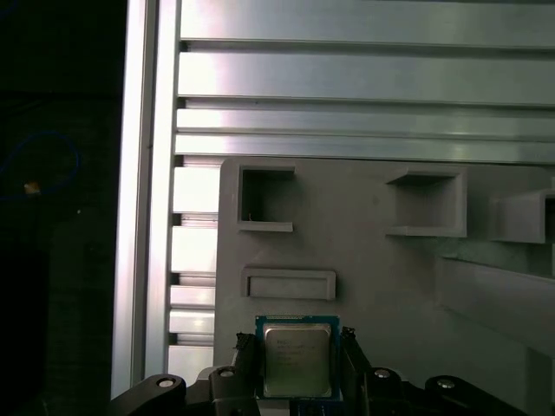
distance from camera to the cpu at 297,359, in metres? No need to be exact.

About 0.14 m.

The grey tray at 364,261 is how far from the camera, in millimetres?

Somewhere near 222 mm.

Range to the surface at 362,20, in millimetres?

I'd estimate 235 mm.

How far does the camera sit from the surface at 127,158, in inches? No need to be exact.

9 in, roughly.

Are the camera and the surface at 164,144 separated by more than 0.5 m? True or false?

False.

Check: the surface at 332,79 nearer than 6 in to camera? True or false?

False.

